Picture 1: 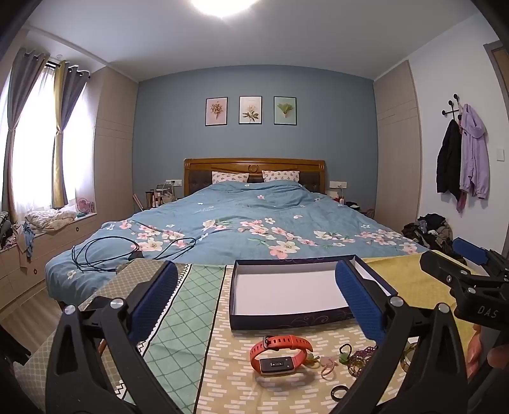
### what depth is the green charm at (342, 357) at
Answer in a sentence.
From the lens, the green charm at (342, 357) is about 18.0 cm away.

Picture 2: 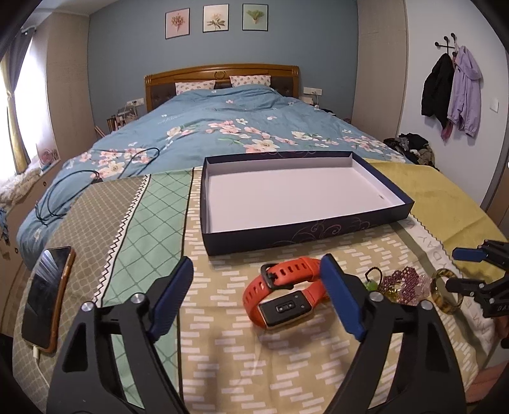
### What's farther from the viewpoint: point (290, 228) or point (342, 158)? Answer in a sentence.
Of point (290, 228) and point (342, 158), the camera is farther from point (342, 158).

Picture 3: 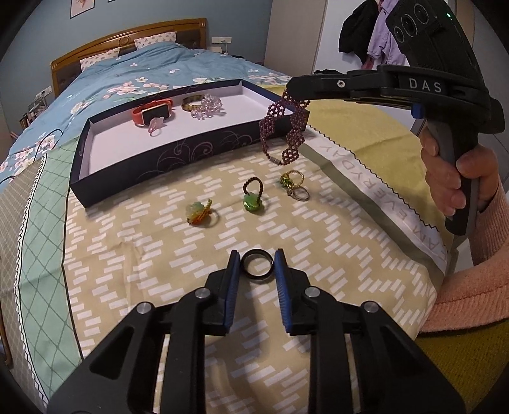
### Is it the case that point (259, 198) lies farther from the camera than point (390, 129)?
Nope

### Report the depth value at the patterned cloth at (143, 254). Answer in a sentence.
The estimated depth of the patterned cloth at (143, 254) from the camera is 12.3 cm.

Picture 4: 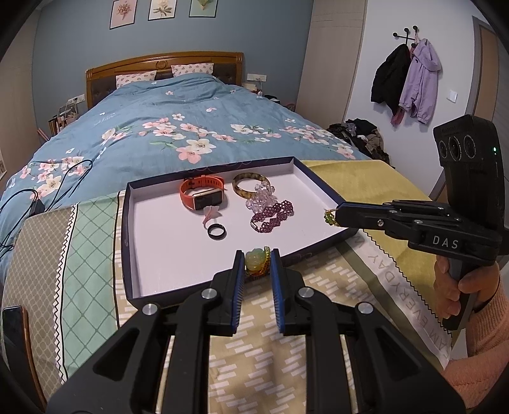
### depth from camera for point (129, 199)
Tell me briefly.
The distance from the camera to point (129, 199) is 23.6 cm.

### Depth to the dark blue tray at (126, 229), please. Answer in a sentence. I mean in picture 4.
Relative to the camera, the dark blue tray at (126, 229) sits at a depth of 19.5 cm.

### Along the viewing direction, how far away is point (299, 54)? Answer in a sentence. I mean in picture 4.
By my estimate, point (299, 54) is 200.3 cm from the camera.

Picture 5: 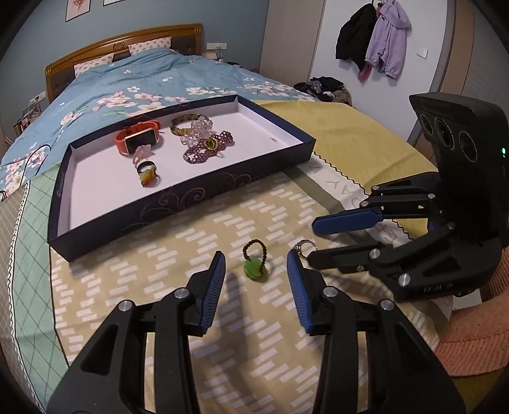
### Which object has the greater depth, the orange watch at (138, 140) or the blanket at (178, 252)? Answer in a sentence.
Measured from the camera, the farther of the orange watch at (138, 140) and the blanket at (178, 252) is the orange watch.

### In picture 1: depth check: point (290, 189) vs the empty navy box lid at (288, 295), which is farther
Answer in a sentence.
Of point (290, 189) and the empty navy box lid at (288, 295), the one with the larger depth is point (290, 189).

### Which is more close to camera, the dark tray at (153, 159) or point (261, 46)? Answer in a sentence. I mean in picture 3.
Of the dark tray at (153, 159) and point (261, 46), the one in front from the camera's view is the dark tray at (153, 159).

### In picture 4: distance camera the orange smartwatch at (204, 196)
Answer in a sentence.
The distance between the lens and the orange smartwatch at (204, 196) is 25.6 cm.

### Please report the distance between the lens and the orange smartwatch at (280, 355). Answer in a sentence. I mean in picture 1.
Measured from the camera, the orange smartwatch at (280, 355) is 20.3 cm away.

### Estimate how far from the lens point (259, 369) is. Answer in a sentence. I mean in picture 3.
From where the picture was taken, point (259, 369) is about 8.4 cm away.

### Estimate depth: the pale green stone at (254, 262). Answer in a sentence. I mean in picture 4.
The distance from the camera to the pale green stone at (254, 262) is 12.0 cm.

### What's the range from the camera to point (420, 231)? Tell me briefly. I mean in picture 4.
Point (420, 231) appears at a camera distance of 9.5 cm.

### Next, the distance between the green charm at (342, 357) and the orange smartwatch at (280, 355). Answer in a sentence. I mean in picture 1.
From the green charm at (342, 357) to the orange smartwatch at (280, 355) it is 8.5 cm.

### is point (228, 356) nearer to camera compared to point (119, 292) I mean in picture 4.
Yep

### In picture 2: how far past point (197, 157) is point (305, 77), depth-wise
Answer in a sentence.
Measured from the camera, point (305, 77) sits behind point (197, 157) by 148.4 cm.

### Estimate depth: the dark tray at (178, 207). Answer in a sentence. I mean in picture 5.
The camera sees the dark tray at (178, 207) at a depth of 16.1 cm.

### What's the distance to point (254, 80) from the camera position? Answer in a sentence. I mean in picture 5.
The estimated depth of point (254, 80) from the camera is 89.1 cm.

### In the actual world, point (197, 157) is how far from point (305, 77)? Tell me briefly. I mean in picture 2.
distance from point (197, 157) to point (305, 77) is roughly 222.7 cm

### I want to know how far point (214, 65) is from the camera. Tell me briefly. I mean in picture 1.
The distance from the camera to point (214, 65) is 221.6 cm.

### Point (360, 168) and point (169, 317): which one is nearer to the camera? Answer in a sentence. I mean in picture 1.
Point (360, 168) and point (169, 317) differ in depth, and the closer of them is point (169, 317).

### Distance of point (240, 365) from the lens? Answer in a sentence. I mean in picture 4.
The distance from the camera to point (240, 365) comes out to 12.7 cm.

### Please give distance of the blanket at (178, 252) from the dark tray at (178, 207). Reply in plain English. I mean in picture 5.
Straight-line distance, the blanket at (178, 252) to the dark tray at (178, 207): 4.1 cm.

